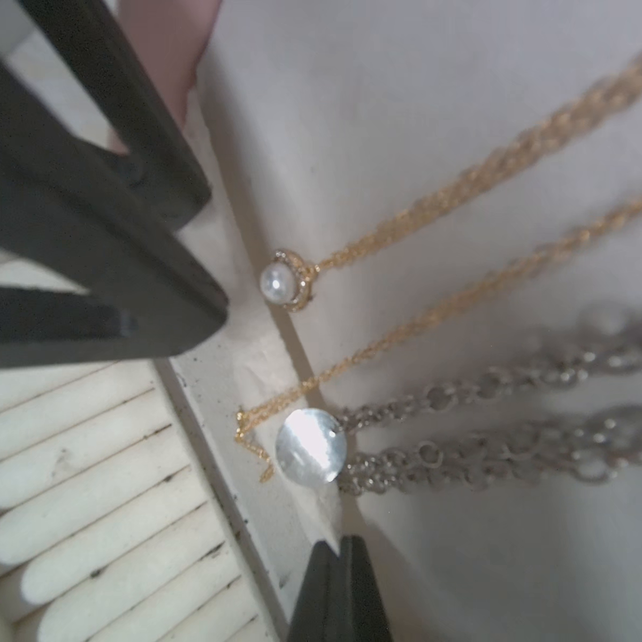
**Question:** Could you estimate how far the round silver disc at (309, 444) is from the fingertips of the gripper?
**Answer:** About 27 millimetres

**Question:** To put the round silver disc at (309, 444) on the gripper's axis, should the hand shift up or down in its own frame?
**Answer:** Up

